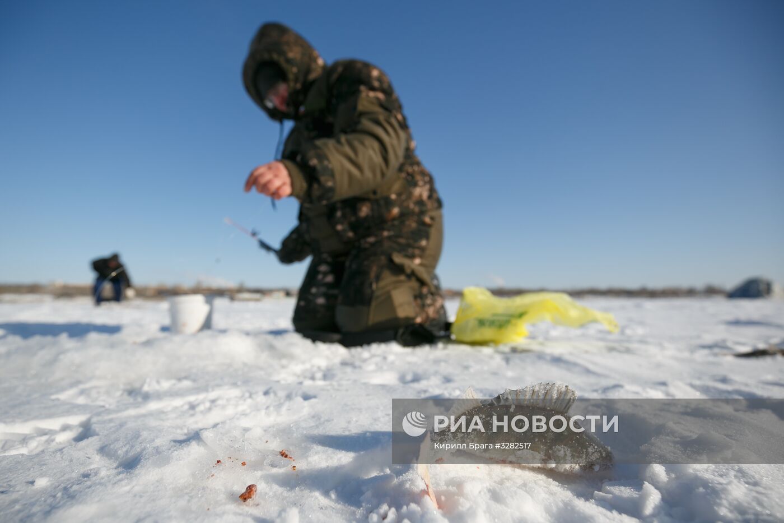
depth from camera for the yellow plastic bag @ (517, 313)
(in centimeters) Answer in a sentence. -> The yellow plastic bag @ (517, 313) has a depth from the camera of 170.6cm.
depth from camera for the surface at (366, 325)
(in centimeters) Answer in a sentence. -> The surface at (366, 325) has a depth from the camera of 164.2cm.
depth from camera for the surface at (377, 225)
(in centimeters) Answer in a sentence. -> The surface at (377, 225) has a depth from the camera of 172.7cm.
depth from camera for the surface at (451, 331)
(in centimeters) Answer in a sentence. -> The surface at (451, 331) has a depth from the camera of 181.2cm.
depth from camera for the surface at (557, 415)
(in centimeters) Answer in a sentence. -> The surface at (557, 415) has a depth from the camera of 72.5cm.
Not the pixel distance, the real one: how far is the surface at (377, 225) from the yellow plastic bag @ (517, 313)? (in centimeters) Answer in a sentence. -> The vector from the surface at (377, 225) to the yellow plastic bag @ (517, 313) has a length of 59.3cm.
